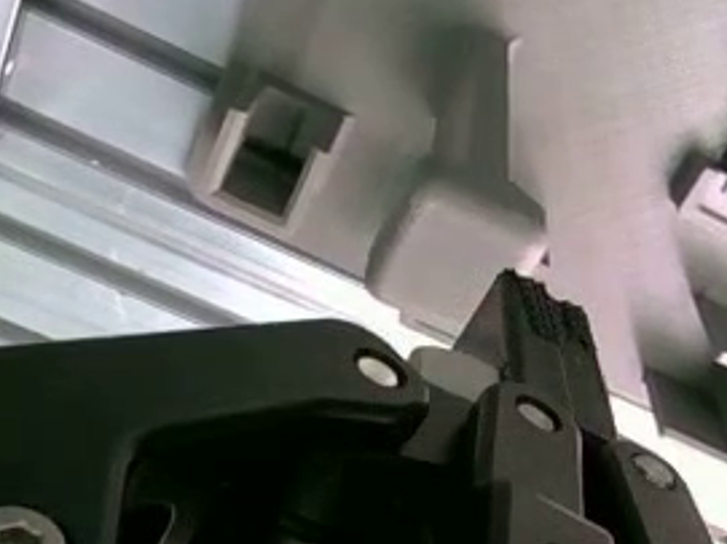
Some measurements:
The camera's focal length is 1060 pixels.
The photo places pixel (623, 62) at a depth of 0.33 m.
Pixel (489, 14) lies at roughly 0.32 m from the camera.
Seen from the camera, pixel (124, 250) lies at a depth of 0.38 m.
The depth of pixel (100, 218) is 0.37 m.
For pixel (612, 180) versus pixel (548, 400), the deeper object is pixel (612, 180).
